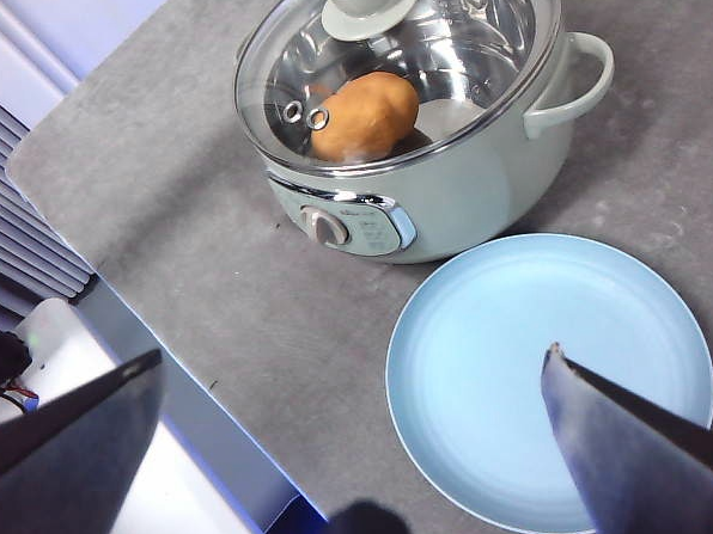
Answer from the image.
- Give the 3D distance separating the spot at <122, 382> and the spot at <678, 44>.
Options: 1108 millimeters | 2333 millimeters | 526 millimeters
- 526 millimeters
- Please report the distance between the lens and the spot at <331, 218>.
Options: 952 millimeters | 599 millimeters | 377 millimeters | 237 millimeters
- 377 millimeters
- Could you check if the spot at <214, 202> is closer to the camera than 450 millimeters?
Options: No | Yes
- No
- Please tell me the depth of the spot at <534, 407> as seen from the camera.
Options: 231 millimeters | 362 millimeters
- 362 millimeters
